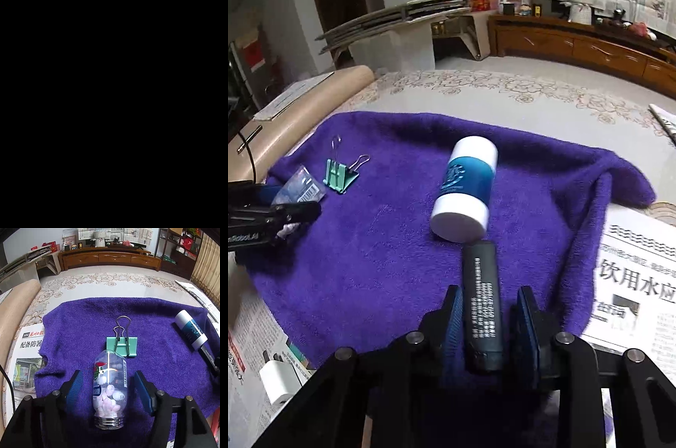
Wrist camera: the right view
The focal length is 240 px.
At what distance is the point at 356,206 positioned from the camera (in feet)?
0.671

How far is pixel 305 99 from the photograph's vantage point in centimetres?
37.4

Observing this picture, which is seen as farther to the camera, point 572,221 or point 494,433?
point 572,221

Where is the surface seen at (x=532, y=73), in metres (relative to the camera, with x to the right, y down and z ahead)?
(0.495, -1.026, 1.301)

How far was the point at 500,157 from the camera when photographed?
7.49 inches

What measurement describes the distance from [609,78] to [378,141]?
5.876 feet

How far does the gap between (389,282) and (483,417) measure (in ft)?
0.342

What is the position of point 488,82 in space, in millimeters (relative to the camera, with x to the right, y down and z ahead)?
(50, -226, 327)

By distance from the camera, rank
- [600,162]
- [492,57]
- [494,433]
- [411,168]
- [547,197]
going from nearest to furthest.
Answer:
[494,433] < [600,162] < [547,197] < [411,168] < [492,57]

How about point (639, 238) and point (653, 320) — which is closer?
point (653, 320)

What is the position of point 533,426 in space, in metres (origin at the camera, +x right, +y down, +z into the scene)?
(0.039, 0.111, 0.089)

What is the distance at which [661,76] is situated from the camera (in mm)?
947

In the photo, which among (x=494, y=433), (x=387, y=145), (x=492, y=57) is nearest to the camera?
(x=494, y=433)

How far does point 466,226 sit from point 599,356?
10.1 centimetres

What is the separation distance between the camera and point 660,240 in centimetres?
13.3

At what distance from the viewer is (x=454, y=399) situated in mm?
107

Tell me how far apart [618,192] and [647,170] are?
7.9 centimetres

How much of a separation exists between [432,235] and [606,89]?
1.598m

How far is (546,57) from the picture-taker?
140.3 cm

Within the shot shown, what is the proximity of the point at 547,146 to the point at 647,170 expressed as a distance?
0.123 metres

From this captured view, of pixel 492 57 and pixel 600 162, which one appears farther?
pixel 492 57

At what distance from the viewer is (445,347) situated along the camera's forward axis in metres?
0.077

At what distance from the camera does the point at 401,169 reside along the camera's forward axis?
220 millimetres
